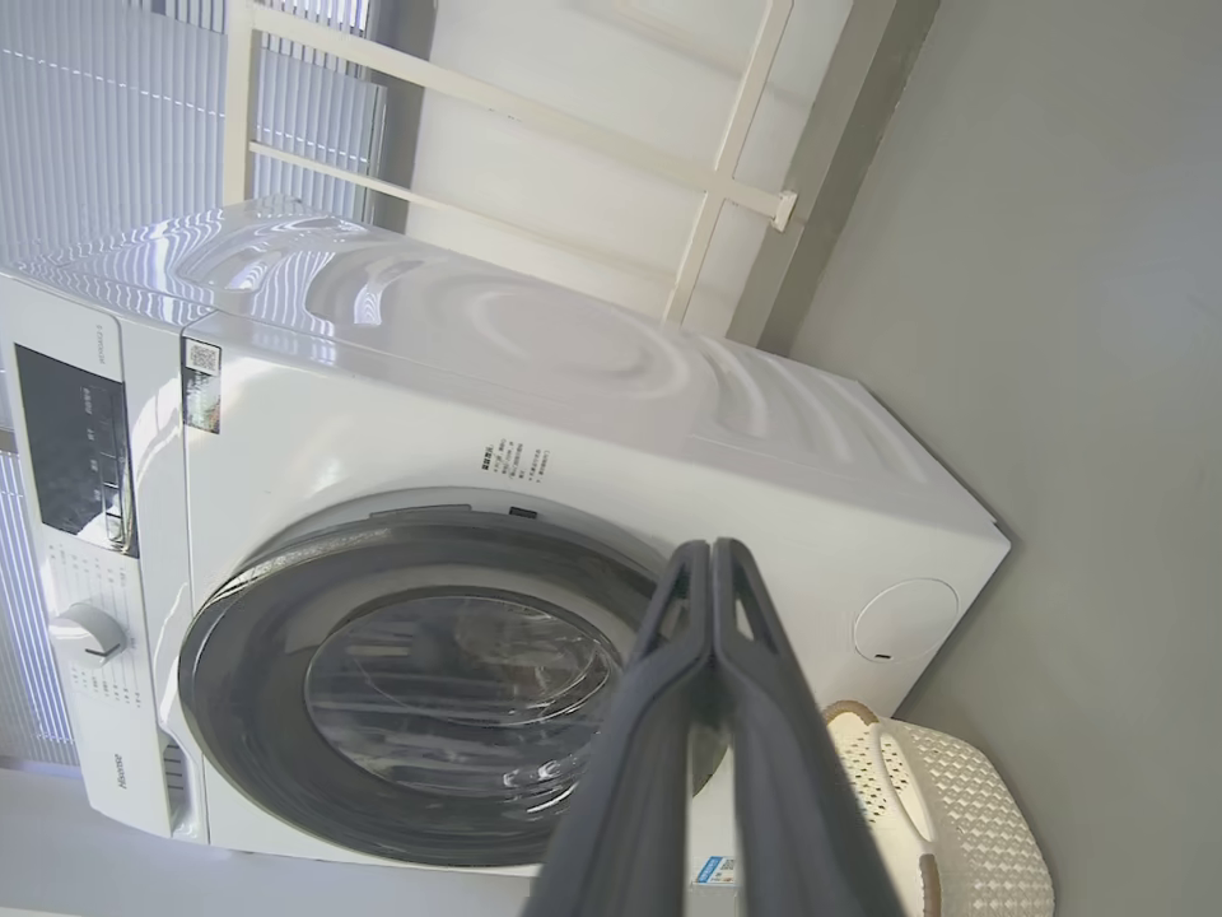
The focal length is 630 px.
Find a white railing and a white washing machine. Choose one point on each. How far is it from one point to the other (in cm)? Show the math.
White railing: pixel (547, 119), depth ≈ 103.6 cm
White washing machine: pixel (383, 456), depth ≈ 43.5 cm
Offset across the image ≈ 56.3 cm
Depth offset = 103.6 - 43.5 = 60.1 cm
Distance = sqrt(offset across the image^2 + depth offset^2) = sqrt(56.3^2 + 60.1^2) = 82.4 cm
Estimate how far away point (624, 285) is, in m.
1.205
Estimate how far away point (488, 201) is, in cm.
111.7
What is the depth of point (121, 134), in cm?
95.0
